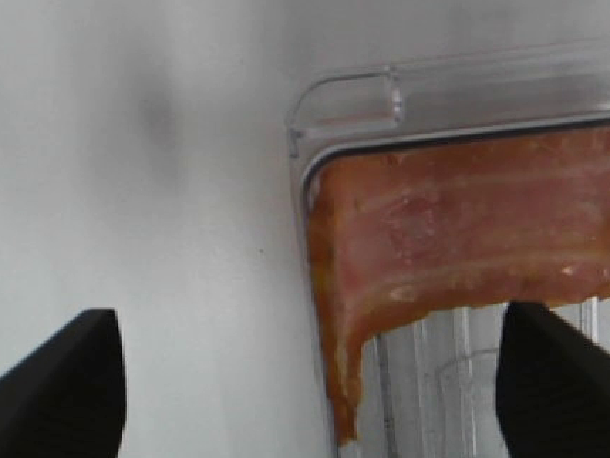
The forward offset of the bacon strip from the gripper's fingertips along the gripper's axis is 5.6 centimetres.
The lateral move that lines the hand up with the bacon strip is 2.9 centimetres to the right.
